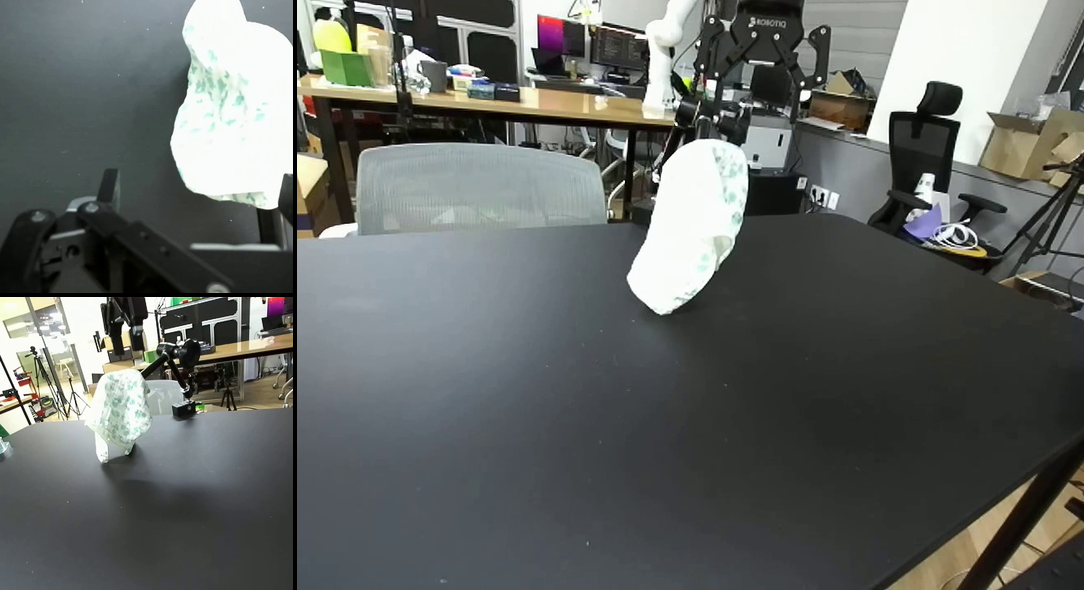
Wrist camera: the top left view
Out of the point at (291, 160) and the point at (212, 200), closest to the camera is the point at (291, 160).
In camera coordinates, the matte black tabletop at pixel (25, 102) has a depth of 39.7 cm.
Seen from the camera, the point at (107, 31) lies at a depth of 36.9 cm.
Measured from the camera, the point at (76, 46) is 37.5 cm away.
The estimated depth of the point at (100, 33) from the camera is 37.0 cm.
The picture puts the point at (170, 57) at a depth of 37.5 cm.
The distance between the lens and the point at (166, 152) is 40.9 cm.
